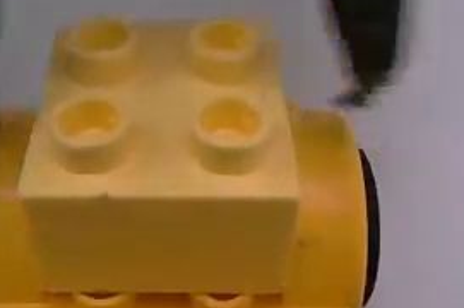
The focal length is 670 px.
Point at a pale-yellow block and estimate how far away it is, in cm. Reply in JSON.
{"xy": [160, 182], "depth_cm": 7.8}
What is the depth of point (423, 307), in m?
0.11
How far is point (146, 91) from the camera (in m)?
0.09
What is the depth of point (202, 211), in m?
0.08
